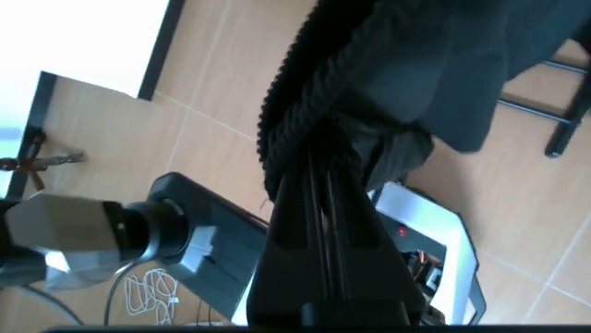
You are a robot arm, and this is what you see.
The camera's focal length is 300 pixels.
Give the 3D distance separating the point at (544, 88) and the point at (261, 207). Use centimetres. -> Roughly 119.2 cm.
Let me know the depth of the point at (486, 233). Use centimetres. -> Roughly 109.2 cm.
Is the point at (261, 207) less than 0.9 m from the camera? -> No.
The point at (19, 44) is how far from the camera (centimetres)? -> Roughly 114.9 cm.
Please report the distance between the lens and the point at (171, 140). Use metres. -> Roughly 1.681 m.
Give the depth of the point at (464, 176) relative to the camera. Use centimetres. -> Roughly 111.7 cm.
